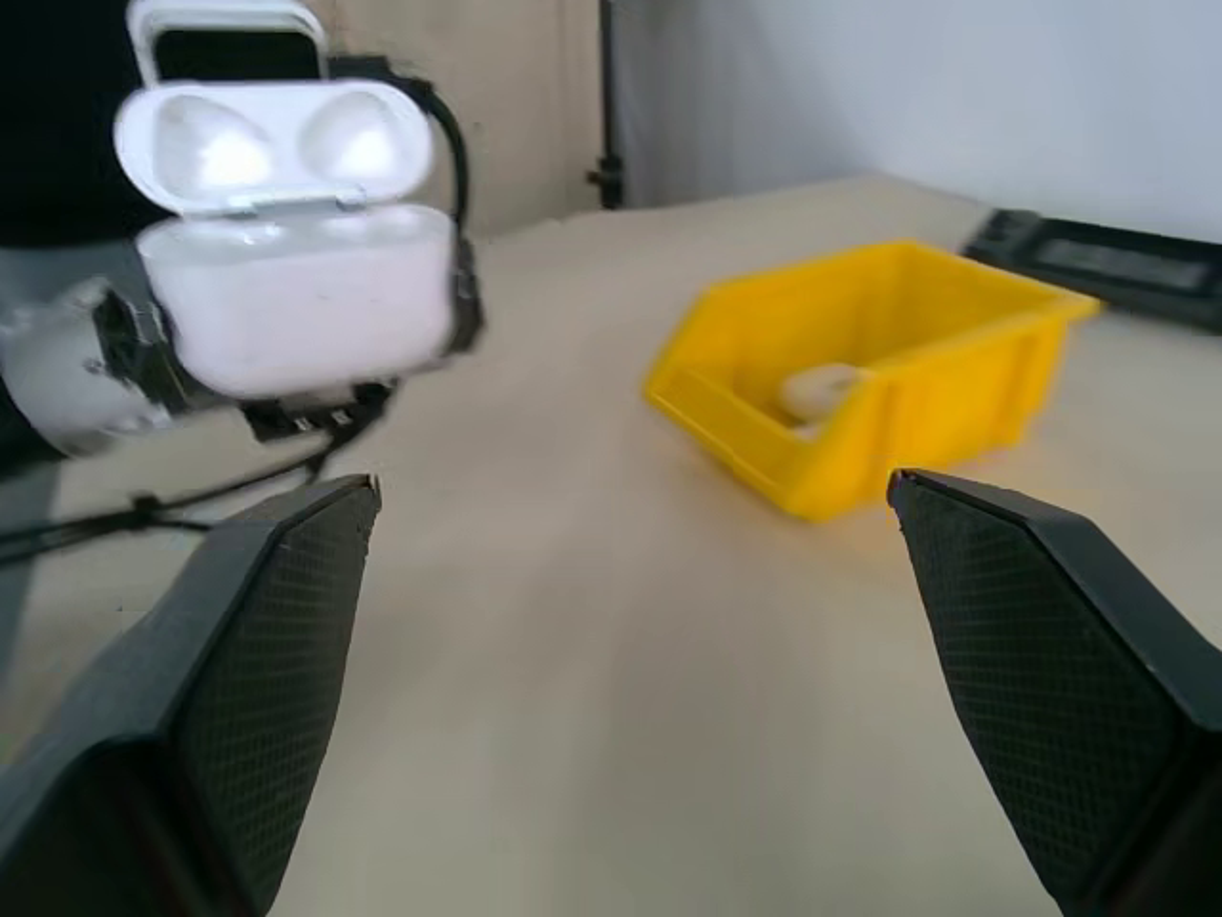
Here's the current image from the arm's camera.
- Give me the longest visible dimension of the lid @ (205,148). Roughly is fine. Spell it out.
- Fifty-three millimetres.
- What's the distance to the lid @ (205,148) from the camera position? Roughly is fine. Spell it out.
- One hundred thirty millimetres.
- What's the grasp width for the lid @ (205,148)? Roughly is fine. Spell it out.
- Twenty-two millimetres.
